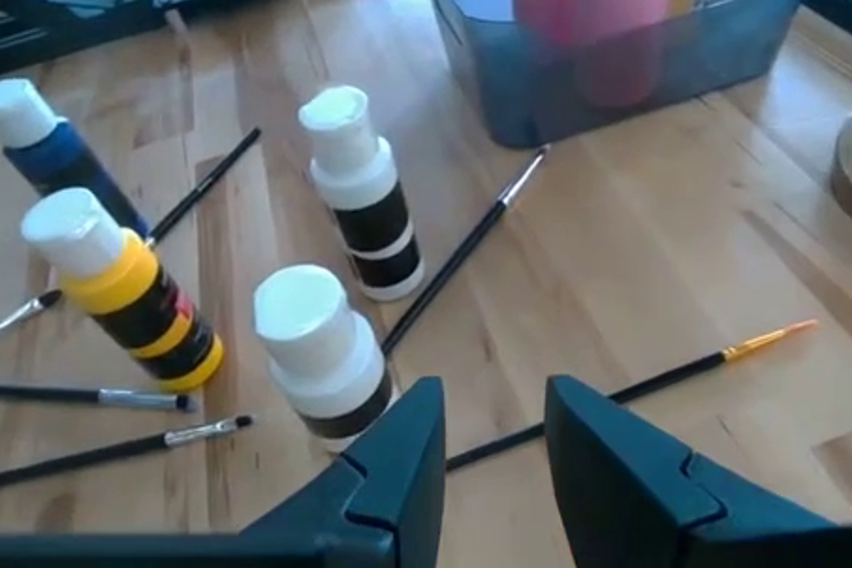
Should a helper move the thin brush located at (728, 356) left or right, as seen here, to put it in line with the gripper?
Left.

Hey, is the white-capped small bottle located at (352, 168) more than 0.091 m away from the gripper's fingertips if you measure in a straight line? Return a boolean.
True

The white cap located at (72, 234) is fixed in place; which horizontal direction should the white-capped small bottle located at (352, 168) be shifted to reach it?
Left.

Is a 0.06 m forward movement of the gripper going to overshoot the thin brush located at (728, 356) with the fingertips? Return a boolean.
False

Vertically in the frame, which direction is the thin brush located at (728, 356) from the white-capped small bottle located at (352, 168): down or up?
Down.

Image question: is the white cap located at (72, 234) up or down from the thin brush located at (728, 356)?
Up.

